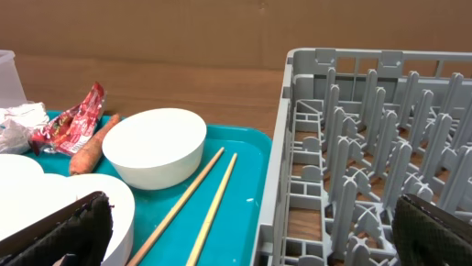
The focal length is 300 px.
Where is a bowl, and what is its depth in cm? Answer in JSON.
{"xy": [153, 143], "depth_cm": 38.6}
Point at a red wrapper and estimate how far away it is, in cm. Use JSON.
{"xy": [63, 137], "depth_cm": 41.2}
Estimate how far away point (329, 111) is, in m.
0.42
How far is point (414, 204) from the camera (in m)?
0.09
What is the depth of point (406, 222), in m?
0.09
